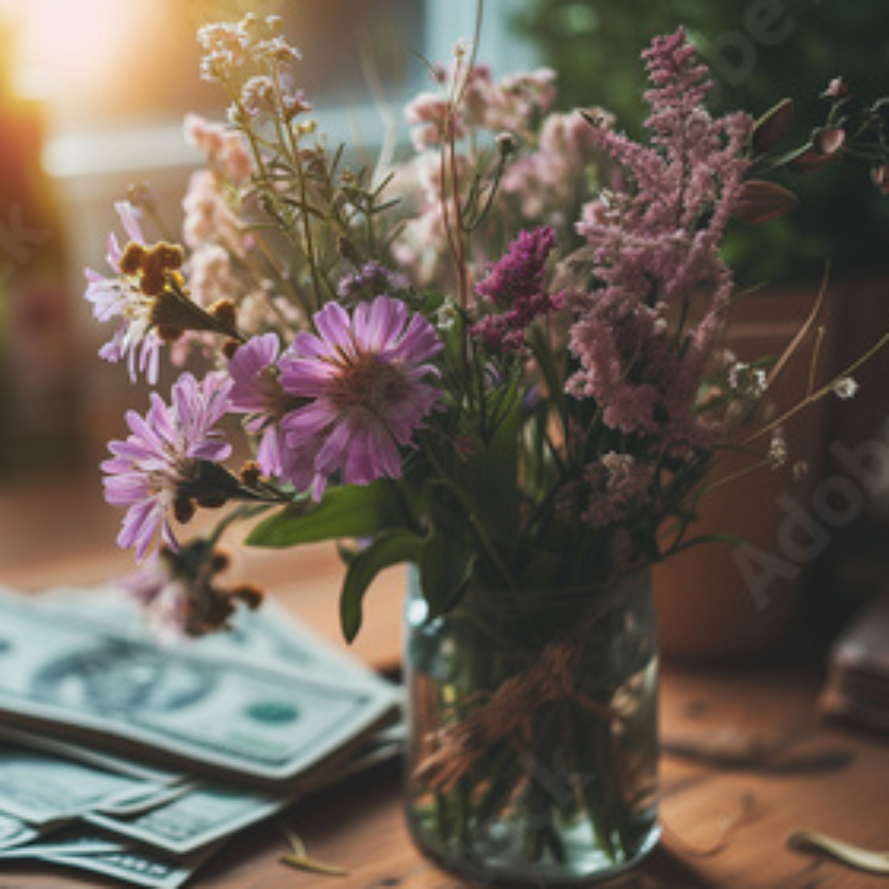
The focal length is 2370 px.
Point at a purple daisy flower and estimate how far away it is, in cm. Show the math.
Pixel: (360, 388)
Edges: (319, 496), (392, 300)
Apparent size = sqrt((392 - 319)^2 + (496 - 300)^2) = 209 px
True size ≈ 5.1 cm
Depth = focal length * true size / apparent size = 2370 * 5.1 / 209 = 57.8 cm
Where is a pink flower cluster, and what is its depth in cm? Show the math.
Pixel: (658, 258)
Edges: (636, 433), (681, 30)
Apparent size = sqrt((681 - 636)^2 + (433 - 30)^2) = 406 px
True size ≈ 10.0 cm
Depth = focal length * true size / apparent size = 2370 * 10.0 / 406 = 58.4 cm
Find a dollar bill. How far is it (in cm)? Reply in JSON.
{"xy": [122, 681], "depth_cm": 75.0}
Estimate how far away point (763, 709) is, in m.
0.756
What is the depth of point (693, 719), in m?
0.749
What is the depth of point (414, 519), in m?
0.637
